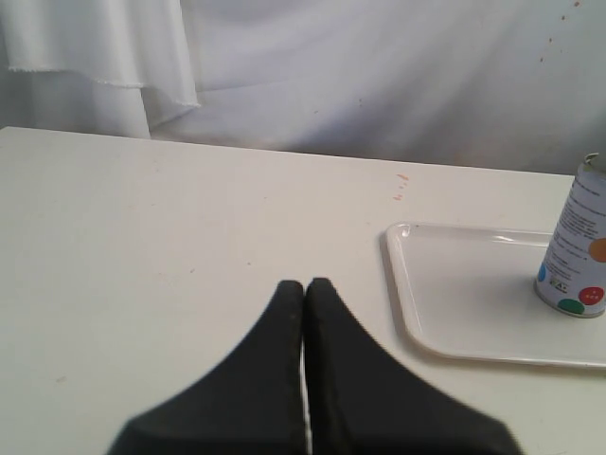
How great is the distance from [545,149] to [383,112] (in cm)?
28.2

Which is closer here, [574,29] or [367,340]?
[367,340]

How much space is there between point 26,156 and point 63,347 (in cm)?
37.9

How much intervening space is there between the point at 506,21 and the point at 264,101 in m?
0.40

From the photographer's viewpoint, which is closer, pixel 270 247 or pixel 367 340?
pixel 367 340

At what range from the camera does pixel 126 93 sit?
2.440ft

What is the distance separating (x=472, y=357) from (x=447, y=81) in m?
0.53

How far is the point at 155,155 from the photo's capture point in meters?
0.66

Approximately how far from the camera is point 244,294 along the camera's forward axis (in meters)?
0.41

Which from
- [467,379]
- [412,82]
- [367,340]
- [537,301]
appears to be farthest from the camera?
[412,82]

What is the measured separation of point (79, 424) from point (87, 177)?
36.2 cm

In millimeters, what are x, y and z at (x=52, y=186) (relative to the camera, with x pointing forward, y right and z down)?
(567, -300, -24)

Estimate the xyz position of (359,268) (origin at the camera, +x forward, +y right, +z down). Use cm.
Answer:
(45.6, 5.7, 6.1)

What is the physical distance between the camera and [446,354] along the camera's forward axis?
1.190 feet

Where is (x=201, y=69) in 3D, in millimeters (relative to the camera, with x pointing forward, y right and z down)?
(768, -164, -224)

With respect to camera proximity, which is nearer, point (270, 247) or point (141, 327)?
point (141, 327)

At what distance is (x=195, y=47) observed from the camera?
2.468 ft

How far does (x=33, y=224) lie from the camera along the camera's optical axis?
0.49 m

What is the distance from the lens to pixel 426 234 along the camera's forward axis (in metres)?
0.51

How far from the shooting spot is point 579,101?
76.3cm

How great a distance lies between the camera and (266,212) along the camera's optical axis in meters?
0.54

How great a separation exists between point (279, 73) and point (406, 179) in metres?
0.28

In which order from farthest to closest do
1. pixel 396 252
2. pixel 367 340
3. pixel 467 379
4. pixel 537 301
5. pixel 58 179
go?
pixel 58 179, pixel 396 252, pixel 537 301, pixel 467 379, pixel 367 340
